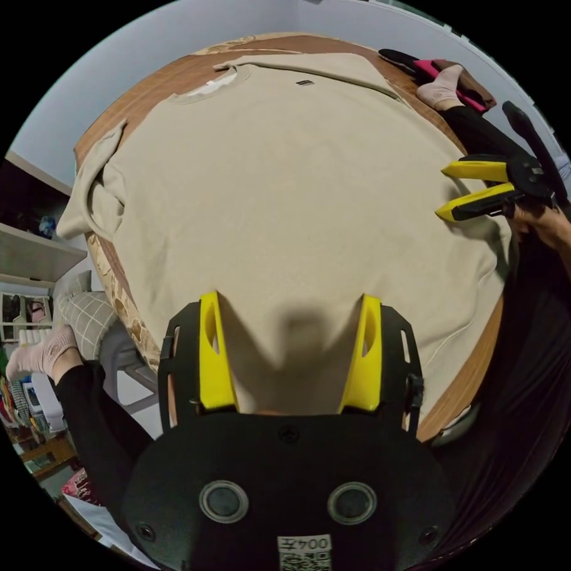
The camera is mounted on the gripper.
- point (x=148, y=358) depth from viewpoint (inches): 8
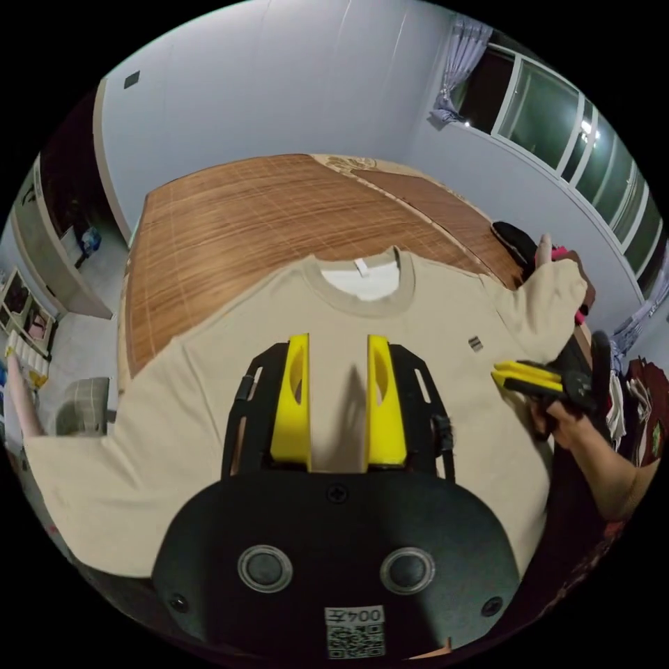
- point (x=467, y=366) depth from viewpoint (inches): 11
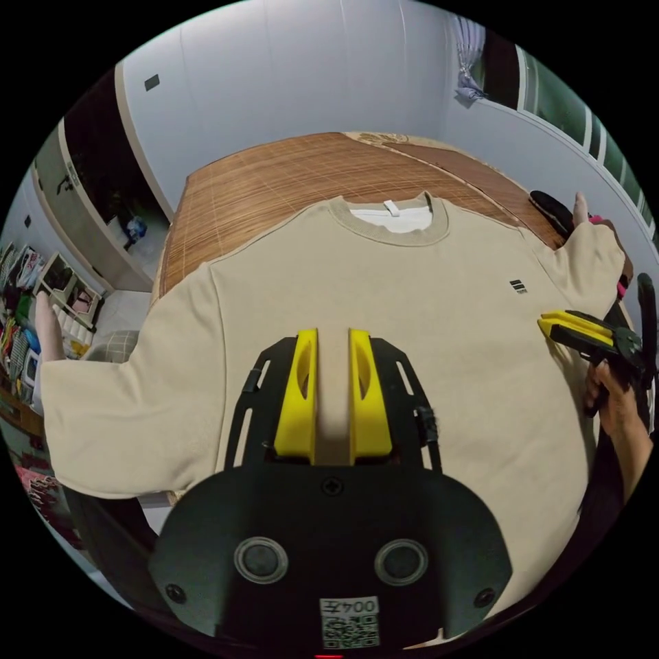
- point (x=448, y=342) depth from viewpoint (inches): 7
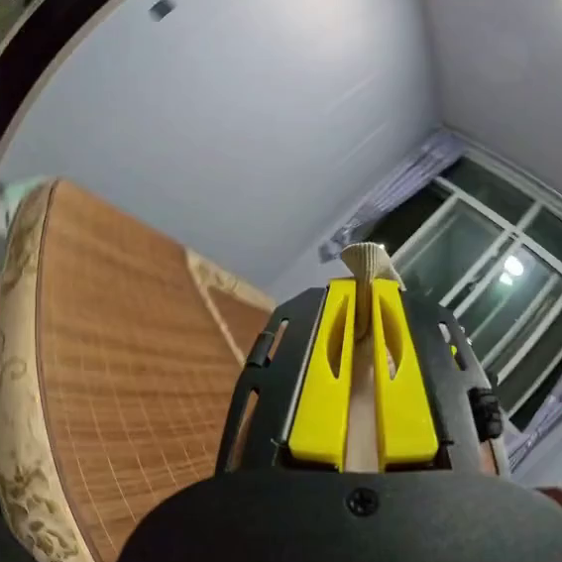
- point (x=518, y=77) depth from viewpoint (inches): 56
